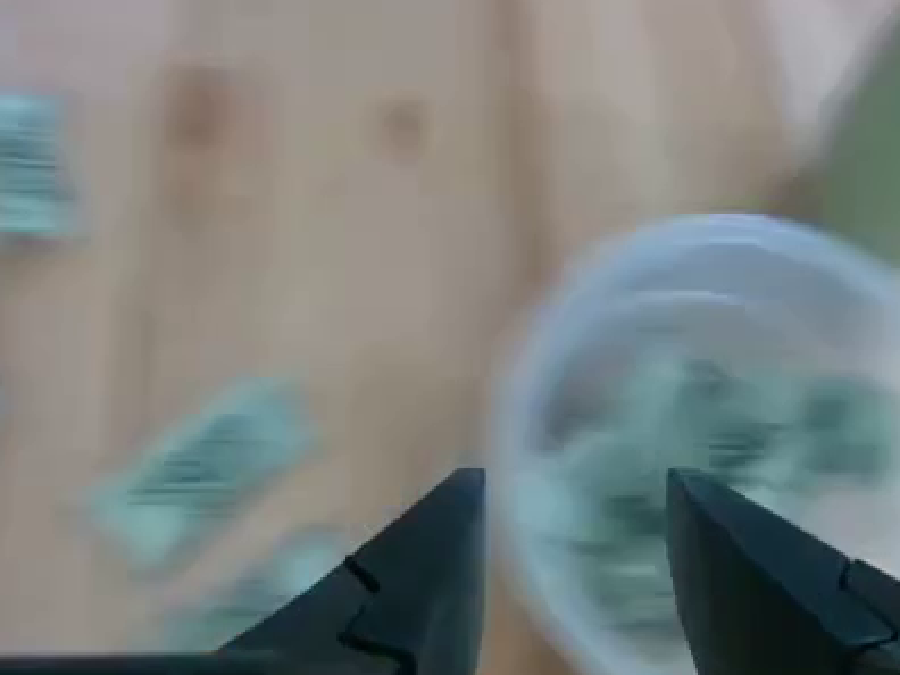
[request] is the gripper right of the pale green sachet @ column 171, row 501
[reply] yes
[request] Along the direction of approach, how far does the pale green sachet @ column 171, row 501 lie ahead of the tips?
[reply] around 7.6 cm
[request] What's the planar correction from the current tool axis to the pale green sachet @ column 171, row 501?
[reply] left: 10.4 cm / down: 4.3 cm
